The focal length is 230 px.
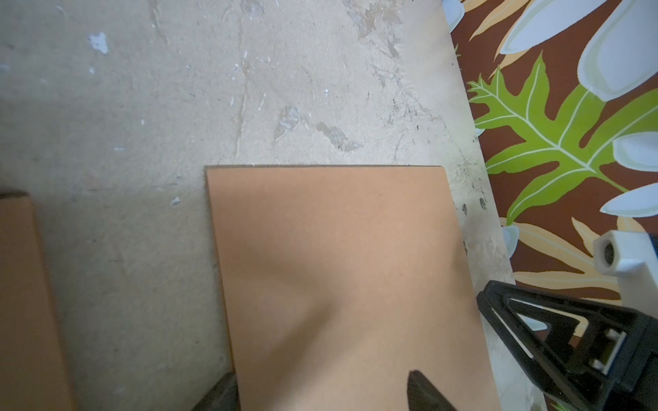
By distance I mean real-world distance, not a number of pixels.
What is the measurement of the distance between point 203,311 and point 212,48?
122 mm

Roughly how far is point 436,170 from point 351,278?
0.156 meters

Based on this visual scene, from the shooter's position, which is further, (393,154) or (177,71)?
(393,154)

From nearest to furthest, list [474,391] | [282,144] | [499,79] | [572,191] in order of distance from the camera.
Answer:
[282,144]
[474,391]
[572,191]
[499,79]

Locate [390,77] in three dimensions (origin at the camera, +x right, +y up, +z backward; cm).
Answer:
(6.1, 11.5, -22.5)

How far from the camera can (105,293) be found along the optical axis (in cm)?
8.1

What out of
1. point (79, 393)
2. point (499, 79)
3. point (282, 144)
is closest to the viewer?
point (79, 393)

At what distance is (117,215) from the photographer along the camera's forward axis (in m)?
0.087

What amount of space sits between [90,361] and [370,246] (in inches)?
5.44

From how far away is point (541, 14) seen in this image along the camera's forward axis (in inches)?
12.83

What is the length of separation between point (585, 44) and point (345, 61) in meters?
0.349

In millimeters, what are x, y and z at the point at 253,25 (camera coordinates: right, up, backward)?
(-45, 101, -139)

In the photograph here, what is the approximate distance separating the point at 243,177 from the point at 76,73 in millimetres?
69

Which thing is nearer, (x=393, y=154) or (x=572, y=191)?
(x=393, y=154)

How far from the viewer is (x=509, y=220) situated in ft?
1.250

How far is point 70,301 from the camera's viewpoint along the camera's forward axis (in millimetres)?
76

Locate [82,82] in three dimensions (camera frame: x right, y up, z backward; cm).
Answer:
(-9.3, 4.3, -8.7)

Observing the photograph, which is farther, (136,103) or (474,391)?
(474,391)

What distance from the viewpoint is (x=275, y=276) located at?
0.116 metres

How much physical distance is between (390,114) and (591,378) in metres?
0.222

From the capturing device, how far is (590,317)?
6.27 inches

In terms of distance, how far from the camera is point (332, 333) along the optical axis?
0.416 ft

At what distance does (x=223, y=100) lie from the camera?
11.9 cm
